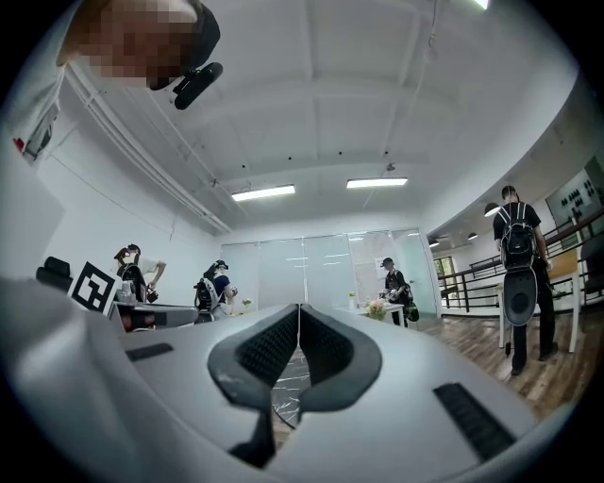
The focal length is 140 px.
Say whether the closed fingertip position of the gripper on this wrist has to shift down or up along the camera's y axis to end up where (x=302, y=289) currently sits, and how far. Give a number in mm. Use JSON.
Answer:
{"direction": "down", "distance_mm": 1068}

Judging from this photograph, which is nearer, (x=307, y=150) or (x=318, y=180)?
(x=307, y=150)

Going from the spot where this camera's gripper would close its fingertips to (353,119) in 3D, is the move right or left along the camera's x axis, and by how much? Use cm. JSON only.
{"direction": "right", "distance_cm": 90.0}

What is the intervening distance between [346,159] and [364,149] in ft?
1.525

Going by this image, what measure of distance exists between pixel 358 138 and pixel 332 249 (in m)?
2.414

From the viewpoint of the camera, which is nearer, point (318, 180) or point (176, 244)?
point (176, 244)

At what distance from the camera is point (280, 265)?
10.387 feet

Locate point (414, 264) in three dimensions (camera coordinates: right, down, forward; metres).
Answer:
(2.686, 0.665, 2.873)

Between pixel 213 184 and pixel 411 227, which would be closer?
pixel 213 184

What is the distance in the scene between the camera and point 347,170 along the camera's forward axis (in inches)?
115.85

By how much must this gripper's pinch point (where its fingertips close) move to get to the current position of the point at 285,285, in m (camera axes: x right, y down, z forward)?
(-0.375, 1.005, 2.894)

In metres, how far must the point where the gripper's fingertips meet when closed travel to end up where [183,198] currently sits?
3.035

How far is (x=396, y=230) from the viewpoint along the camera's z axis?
10.515 ft

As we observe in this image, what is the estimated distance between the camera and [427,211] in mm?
2876

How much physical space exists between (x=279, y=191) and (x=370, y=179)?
63.20 inches

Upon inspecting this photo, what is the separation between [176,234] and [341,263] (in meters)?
3.542

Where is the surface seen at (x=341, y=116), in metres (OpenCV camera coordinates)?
(0.661, -2.089, 1.983)

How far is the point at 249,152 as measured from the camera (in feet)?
8.338

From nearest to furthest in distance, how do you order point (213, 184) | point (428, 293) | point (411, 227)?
point (213, 184)
point (428, 293)
point (411, 227)

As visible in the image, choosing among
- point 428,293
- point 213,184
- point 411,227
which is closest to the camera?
point 213,184

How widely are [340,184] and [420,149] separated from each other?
2.093m

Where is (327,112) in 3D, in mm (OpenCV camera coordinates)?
(405, -2097, 1929)

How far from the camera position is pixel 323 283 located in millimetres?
2952

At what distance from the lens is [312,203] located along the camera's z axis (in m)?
3.689

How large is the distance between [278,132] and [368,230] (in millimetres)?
2877

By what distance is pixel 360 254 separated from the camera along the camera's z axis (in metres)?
3.094

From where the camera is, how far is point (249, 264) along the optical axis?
3.233 m
